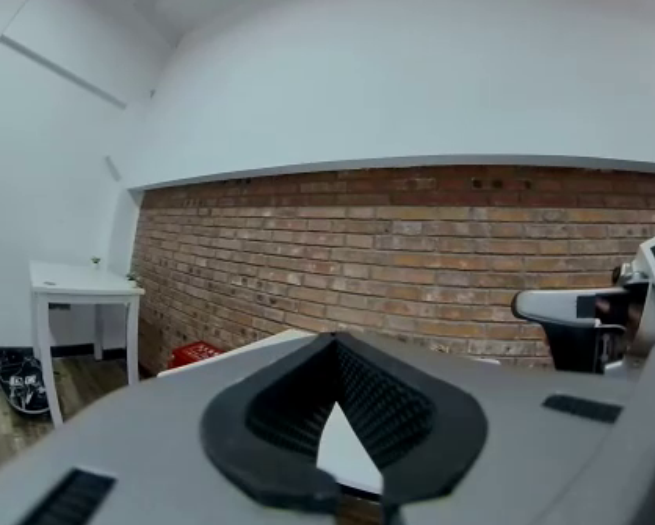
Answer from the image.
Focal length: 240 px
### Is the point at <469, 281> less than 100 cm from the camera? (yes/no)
Yes

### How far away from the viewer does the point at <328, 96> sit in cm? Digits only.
83.8

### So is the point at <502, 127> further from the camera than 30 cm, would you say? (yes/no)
Yes

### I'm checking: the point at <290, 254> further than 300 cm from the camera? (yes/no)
No

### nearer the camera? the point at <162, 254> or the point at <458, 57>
point at <458, 57>

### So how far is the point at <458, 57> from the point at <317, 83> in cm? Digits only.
61.7

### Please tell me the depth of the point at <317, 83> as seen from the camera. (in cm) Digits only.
86.1

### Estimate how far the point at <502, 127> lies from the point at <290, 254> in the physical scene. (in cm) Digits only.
95.9

